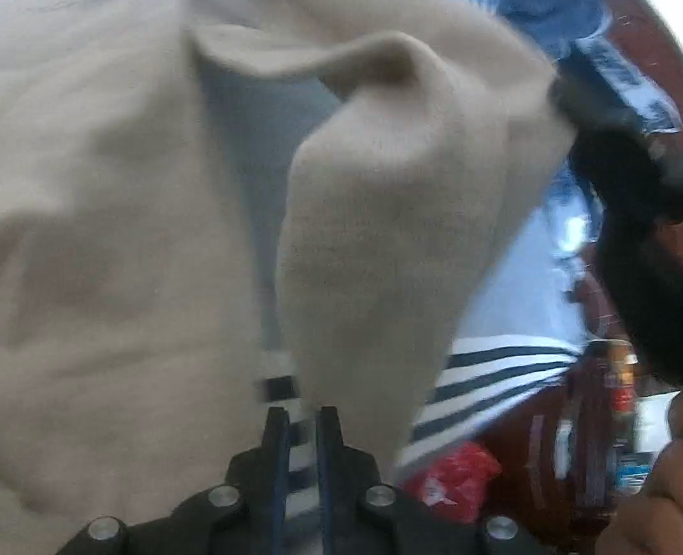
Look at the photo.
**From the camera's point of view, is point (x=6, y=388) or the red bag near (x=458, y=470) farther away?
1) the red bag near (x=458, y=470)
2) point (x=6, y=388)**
1

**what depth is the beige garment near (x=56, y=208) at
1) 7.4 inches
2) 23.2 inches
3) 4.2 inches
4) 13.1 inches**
3

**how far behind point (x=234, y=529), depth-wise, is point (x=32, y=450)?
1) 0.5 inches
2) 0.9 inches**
2

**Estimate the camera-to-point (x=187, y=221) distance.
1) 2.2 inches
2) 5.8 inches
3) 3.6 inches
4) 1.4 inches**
2

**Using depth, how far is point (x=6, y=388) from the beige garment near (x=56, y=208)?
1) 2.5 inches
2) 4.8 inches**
1

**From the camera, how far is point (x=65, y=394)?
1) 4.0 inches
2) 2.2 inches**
1

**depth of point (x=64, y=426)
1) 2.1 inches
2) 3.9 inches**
2

